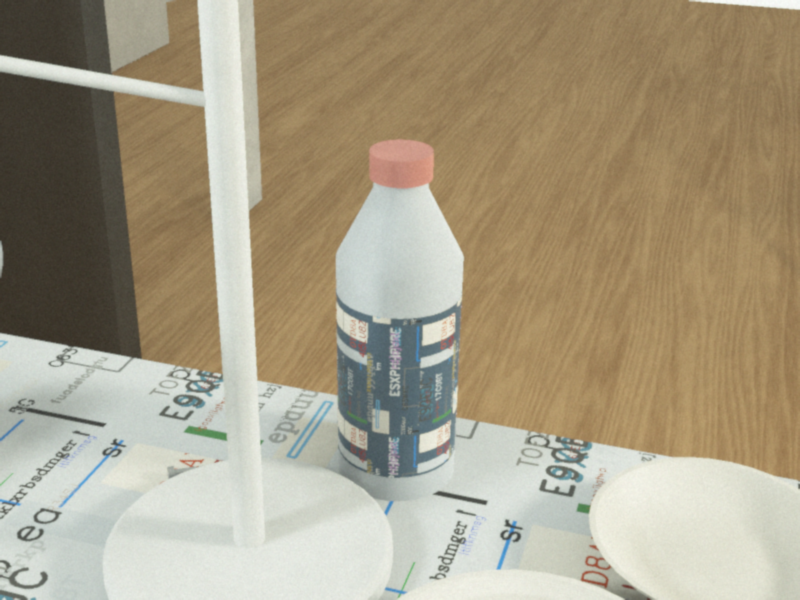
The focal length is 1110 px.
Q: How far off is point (403, 442) from whoever took this picture? Give it in meters. Roughly is fine.
A: 0.6 meters
Q: Give me the range from the camera to the bottle seen at (398, 332). Give it in meters. Roughly is fine.
A: 0.5 meters
Q: Measure the straight-line distance from the bottle seen at (398, 332) to point (795, 337). Give it in meters. Roughly is fine.
A: 1.6 meters
Q: Report the depth value at point (795, 337). Give it in meters. Roughly is fine.
A: 2.0 meters
Q: Camera distance of point (258, 203)? Give it in meters. Roughly is fine.
A: 2.5 meters
